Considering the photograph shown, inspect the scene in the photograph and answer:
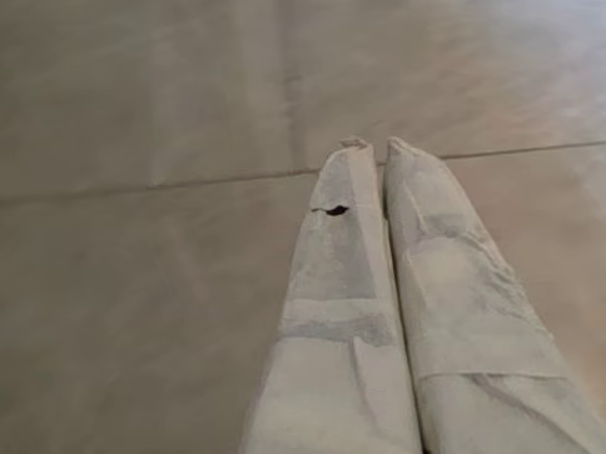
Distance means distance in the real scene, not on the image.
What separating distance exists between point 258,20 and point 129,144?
7.92 inches

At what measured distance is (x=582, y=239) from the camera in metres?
0.789

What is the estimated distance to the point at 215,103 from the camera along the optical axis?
2.824 ft

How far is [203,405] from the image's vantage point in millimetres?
735

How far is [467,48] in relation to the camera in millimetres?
881

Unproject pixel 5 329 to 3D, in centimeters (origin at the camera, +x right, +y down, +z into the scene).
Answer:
(-27.6, 9.6, 76.7)

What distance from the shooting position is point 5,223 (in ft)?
2.658

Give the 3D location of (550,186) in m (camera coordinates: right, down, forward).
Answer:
(0.244, -0.039, 0.812)

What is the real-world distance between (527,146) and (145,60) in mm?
412

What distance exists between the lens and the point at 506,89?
0.859 meters

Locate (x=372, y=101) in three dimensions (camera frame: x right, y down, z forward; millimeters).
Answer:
(72, -129, 858)

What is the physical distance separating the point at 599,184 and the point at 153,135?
45.1 centimetres

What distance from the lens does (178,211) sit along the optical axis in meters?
0.811

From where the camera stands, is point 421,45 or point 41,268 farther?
point 421,45

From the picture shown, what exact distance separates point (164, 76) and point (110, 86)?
5.8 centimetres

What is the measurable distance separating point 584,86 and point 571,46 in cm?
5.2

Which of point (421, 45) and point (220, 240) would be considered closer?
point (220, 240)

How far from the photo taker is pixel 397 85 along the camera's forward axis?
0.864 metres

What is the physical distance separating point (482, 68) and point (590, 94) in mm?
114

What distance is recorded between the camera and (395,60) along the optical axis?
2.878ft
